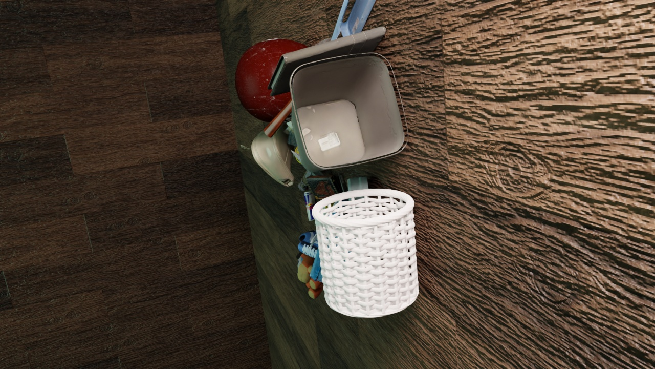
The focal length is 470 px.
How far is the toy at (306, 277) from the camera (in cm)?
159.9
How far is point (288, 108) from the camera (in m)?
1.105
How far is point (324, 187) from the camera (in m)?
1.270
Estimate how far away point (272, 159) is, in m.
1.442
